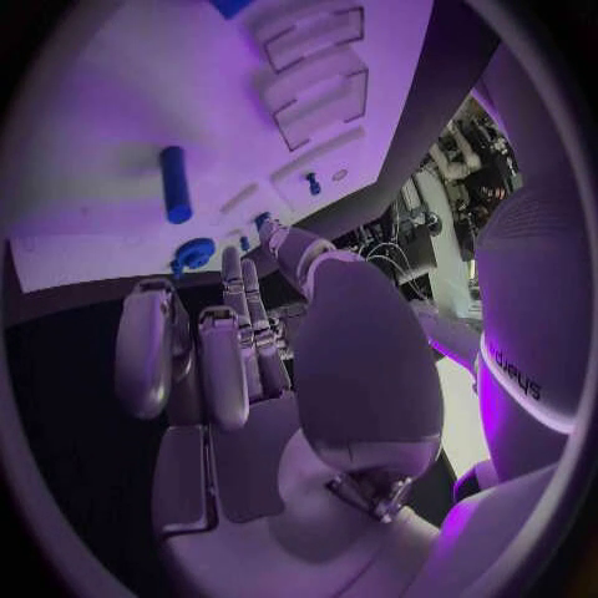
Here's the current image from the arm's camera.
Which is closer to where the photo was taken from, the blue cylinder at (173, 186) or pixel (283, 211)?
The blue cylinder at (173, 186) sits closer.
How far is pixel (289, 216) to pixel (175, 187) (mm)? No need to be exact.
Roughly 223 millimetres in a straight line.
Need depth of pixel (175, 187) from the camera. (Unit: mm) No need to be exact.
Approximately 72 millimetres.
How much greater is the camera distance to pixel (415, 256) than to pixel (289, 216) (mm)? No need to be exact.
Estimated 977 millimetres.
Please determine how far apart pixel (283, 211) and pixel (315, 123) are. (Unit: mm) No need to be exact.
Estimated: 155 millimetres.
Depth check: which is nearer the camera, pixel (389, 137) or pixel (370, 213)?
Pixel (389, 137) sits closer.
